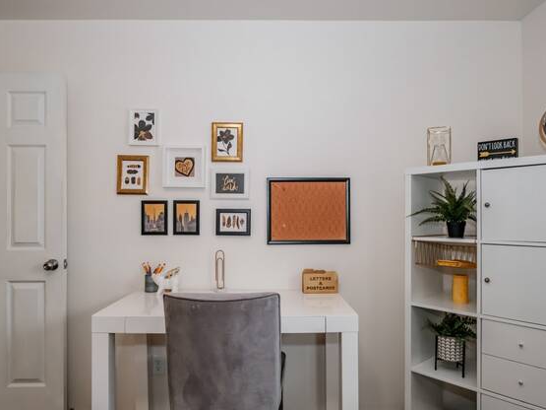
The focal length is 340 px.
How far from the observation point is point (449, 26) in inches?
88.4

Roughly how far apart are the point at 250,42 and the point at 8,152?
1689mm

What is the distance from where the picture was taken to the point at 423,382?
6.56 ft

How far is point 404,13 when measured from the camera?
217 cm

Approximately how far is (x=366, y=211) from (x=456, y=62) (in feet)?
3.85

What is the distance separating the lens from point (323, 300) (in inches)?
79.2

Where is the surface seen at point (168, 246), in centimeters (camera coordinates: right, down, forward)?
(-69, 28, 230)

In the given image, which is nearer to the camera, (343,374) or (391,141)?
(343,374)

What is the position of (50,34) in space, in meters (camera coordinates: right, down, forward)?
(-1.48, -1.14, 2.33)

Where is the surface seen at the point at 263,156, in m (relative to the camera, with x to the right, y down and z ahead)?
(-0.06, -0.33, 2.28)

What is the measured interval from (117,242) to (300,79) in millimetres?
1636

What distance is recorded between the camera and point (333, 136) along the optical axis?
89.5 inches

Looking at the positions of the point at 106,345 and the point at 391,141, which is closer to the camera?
the point at 106,345

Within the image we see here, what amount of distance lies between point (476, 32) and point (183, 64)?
1983mm

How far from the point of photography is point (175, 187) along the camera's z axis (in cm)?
229

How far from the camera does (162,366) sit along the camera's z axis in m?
2.25

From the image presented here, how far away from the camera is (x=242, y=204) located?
7.50 ft

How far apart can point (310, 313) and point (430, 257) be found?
872 millimetres

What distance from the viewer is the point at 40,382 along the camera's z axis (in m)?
2.18

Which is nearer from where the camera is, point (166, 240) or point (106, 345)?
point (106, 345)

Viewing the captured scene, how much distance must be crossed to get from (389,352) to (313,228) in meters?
0.97
